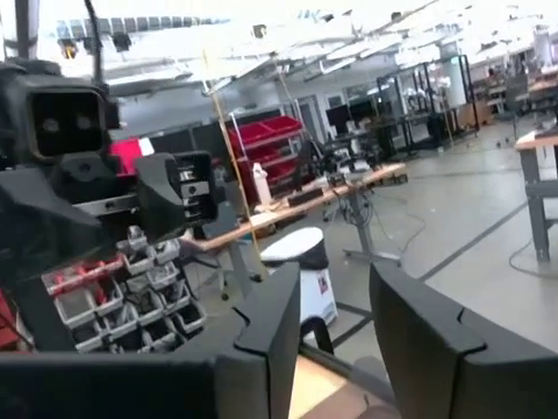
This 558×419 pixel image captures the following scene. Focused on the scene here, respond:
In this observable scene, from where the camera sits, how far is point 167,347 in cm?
221.3

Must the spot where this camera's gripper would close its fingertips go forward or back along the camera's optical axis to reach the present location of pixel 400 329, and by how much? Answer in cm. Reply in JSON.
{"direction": "back", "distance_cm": 2.8}

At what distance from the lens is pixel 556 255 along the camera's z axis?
2.466 meters

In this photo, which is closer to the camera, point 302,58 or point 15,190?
point 15,190

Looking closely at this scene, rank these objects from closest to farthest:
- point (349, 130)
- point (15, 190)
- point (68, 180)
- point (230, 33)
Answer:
point (15, 190) → point (68, 180) → point (230, 33) → point (349, 130)

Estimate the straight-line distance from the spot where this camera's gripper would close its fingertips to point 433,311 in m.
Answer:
0.040

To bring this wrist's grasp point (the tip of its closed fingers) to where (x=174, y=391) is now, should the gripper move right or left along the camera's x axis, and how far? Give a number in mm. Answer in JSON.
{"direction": "left", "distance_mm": 26}

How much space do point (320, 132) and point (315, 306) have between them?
3.656m

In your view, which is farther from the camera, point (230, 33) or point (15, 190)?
point (230, 33)

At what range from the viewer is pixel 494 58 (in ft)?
16.900

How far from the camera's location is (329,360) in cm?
68.3

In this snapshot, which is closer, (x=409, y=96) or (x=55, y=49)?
(x=55, y=49)

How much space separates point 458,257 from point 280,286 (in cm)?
313.6

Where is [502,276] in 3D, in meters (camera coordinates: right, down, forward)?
(1.504, 0.449, 2.428)

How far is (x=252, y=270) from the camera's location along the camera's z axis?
346.9 centimetres

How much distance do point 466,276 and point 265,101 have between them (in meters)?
4.069

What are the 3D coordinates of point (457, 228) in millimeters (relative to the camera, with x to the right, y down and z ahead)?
(1635, 175, 3344)

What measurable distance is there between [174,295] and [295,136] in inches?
149.48

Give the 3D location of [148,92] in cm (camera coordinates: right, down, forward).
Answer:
(-172.6, -154.8, 504.7)

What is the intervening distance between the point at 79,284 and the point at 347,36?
4.824 meters

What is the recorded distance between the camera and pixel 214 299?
3.421 m

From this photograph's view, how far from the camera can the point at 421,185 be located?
5.050 m

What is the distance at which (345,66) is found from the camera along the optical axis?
5.545 meters

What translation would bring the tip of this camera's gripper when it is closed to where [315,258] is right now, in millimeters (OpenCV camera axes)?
(218, 293, 2252)

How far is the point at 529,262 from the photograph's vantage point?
8.136 ft

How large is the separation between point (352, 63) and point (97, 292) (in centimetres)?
482.1

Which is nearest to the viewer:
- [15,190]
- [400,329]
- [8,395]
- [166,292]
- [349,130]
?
[8,395]
